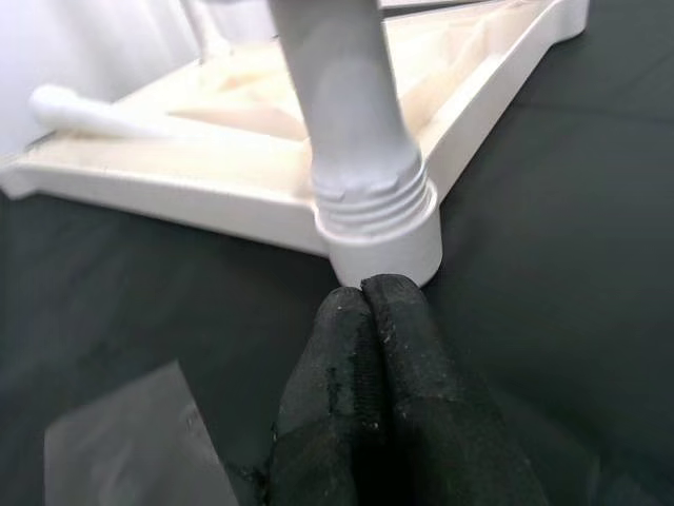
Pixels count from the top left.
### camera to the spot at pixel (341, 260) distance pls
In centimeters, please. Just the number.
15.6

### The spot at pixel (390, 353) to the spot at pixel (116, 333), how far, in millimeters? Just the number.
178

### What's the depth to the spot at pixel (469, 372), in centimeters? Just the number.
6.5

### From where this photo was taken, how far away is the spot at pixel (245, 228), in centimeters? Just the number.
21.7

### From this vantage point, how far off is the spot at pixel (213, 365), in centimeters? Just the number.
16.9

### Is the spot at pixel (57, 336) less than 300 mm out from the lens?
yes

